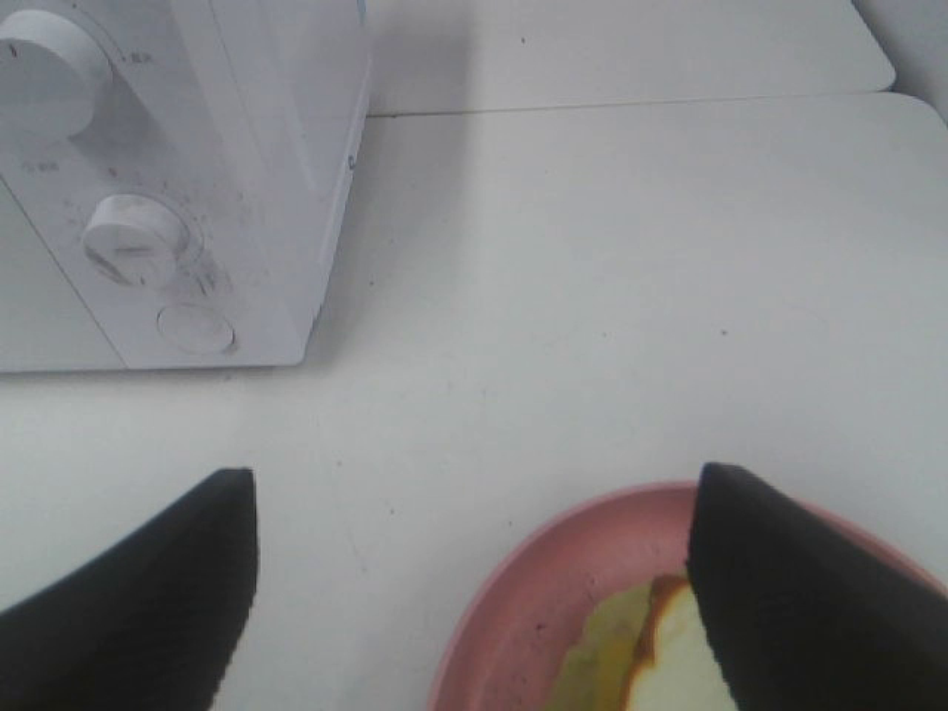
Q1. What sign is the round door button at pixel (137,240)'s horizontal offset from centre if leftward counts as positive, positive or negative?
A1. positive

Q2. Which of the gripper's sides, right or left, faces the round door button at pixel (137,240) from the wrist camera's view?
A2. left

